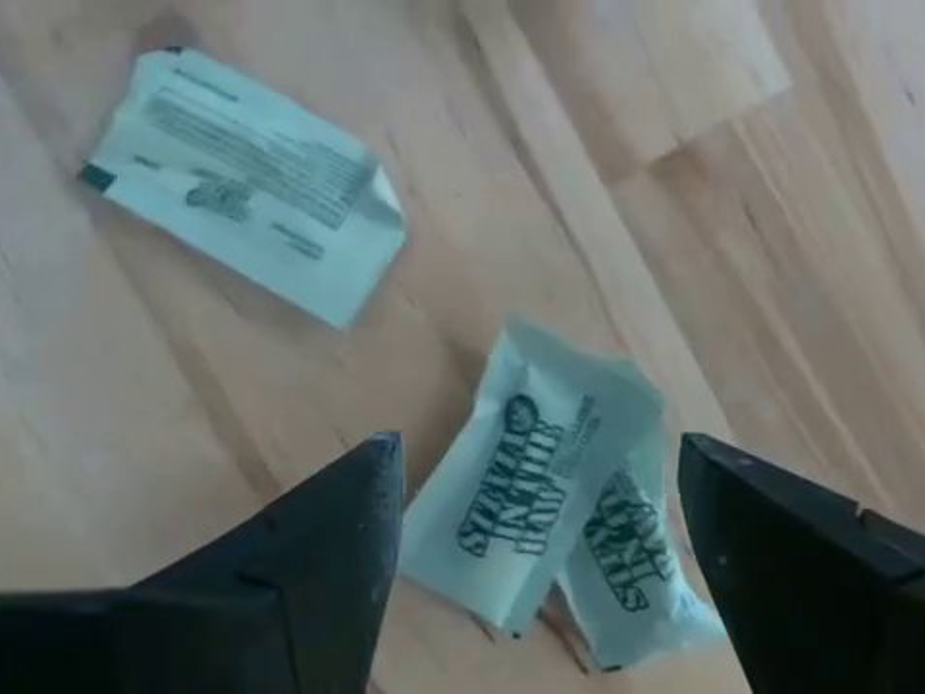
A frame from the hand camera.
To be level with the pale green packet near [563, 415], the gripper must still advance 0.017 m.
